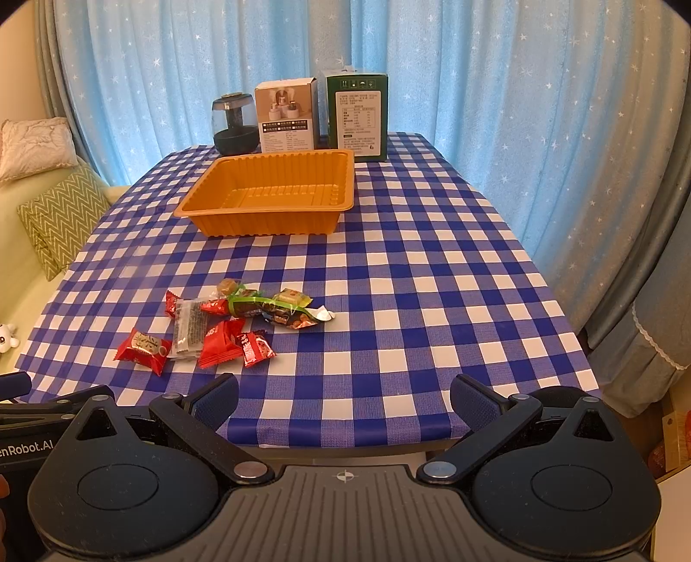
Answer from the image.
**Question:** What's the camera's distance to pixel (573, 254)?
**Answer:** Estimated at 108.0 centimetres.

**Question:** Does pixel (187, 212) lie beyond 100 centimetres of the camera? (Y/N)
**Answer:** N.

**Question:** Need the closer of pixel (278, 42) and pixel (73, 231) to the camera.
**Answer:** Pixel (278, 42) is nearer.

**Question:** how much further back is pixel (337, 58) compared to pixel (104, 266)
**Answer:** by 26.7 centimetres

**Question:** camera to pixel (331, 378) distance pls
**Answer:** 31.2 centimetres from the camera.

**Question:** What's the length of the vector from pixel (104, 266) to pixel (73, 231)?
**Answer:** Just about 90.6 centimetres.

